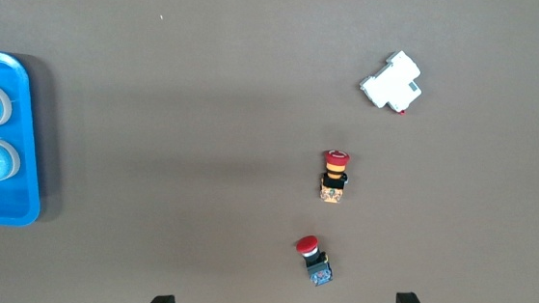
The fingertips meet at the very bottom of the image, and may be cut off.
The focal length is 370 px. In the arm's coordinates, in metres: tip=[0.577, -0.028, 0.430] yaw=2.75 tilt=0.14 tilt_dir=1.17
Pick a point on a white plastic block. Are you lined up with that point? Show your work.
White plastic block: at (392, 86)
Where the gripper would land: (301, 133)
Gap right in the picture ≈ 0.131 m
Gap up in the picture ≈ 0.073 m
Picture right, in the arm's axes = (cos(yaw), sin(yaw)) = (cos(2.75), sin(2.75)) = (-0.924, 0.382)
Picture up, in the arm's axes = (-sin(yaw), cos(yaw)) = (-0.382, -0.924)
Move = gap right × picture right + gap up × picture up = 0.131 × (-0.924, 0.382) + 0.073 × (-0.382, -0.924) = (-0.149, -0.017) m
Target = tip + move = (0.577, -0.028) + (-0.149, -0.017) = (0.428, -0.045) m
Distance to move = √((-0.149)² + (-0.017)²) = 0.150 m
Lined up (within 0.02 m)? 0.150 ≥ 0.02, so no
